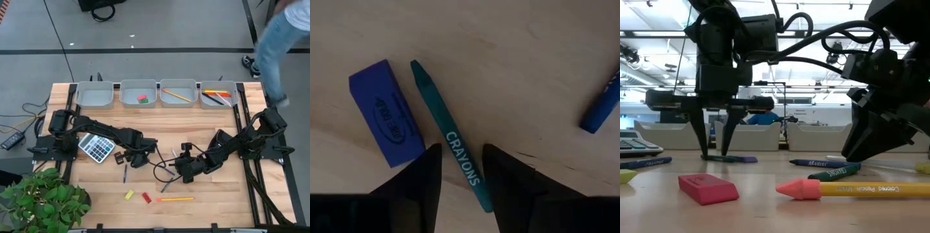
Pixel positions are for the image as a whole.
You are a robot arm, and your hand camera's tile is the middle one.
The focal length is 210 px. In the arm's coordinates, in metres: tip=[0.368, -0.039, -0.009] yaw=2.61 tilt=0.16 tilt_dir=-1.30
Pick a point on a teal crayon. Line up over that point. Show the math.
Teal crayon: pixel (453, 138)
Going straight down, the gripper lands at: (466, 154)
Gap right in the picture ≈ -0.006 m
Gap up in the picture ≈ 0.010 m
Picture right, in the arm's axes = (cos(yaw), sin(yaw)) = (cos(2.61), sin(2.61)) = (-0.862, 0.507)
Picture up, in the arm's axes = (-sin(yaw), cos(yaw)) = (-0.507, -0.862)
Move = gap right × picture right + gap up × picture up = -0.006 × (-0.862, 0.507) + 0.010 × (-0.507, -0.862) = (0.000, -0.012) m
Goal = tip + move = (0.368, -0.039) + (0.000, -0.012) = (0.368, -0.051) m
Distance to move = √(0.000² + (-0.012)²) = 0.012 m
Lined up before moving (within 0.02 m)? 0.012 < 0.02, so yes
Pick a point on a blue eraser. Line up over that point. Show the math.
Blue eraser: pixel (385, 123)
Going straight down, the gripper lands at: (466, 154)
Gap right in the picture ≈ -0.040 m
Gap up in the picture ≈ 0.018 m
Picture right, in the arm's axes = (cos(yaw), sin(yaw)) = (cos(2.61), sin(2.61)) = (-0.862, 0.507)
Picture up, in the arm's axes = (-sin(yaw), cos(yaw)) = (-0.507, -0.862)
Move = gap right × picture right + gap up × picture up = -0.040 × (-0.862, 0.507) + 0.018 × (-0.507, -0.862) = (0.025, -0.036) m
Goal = tip + move = (0.368, -0.039) + (0.025, -0.036) = (0.393, -0.075) m
Distance to move = √(0.025² + (-0.036)²) = 0.044 m
Lined up before moving (within 0.02 m)? 0.044 ≥ 0.02, so no
